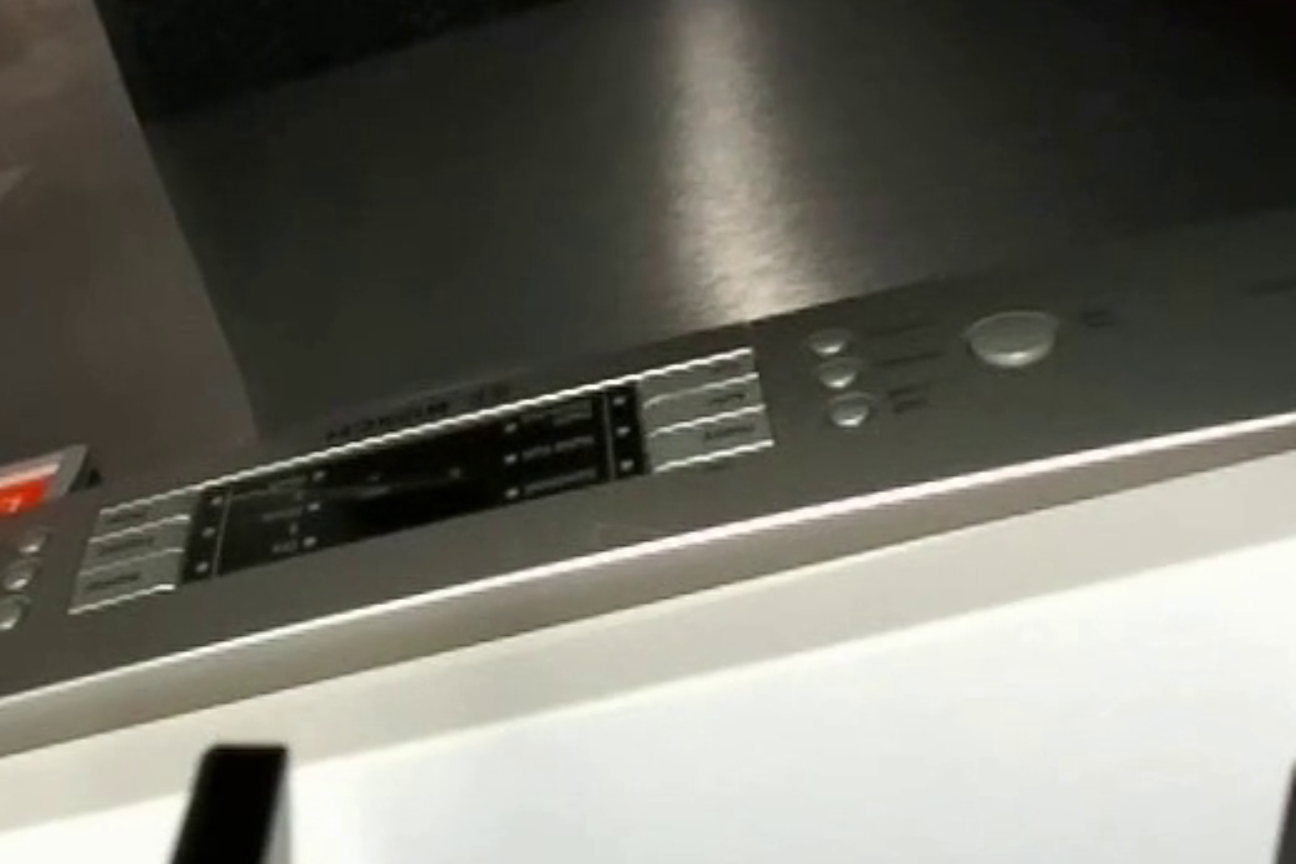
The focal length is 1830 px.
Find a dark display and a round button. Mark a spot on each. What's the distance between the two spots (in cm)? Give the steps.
Dark display: at (548, 450), depth ≈ 45.5 cm
Round button: at (1012, 338), depth ≈ 43.2 cm
Gap across the image ≈ 11.1 cm
Depth gap = 45.5 - 43.2 = 2.3 cm
Distance = √(gap across the image² + depth gap²) = √(11.1² + 2.3²) = 11.3 cm
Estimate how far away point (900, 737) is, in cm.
38.0
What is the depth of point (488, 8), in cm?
124.0
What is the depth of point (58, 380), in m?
0.669
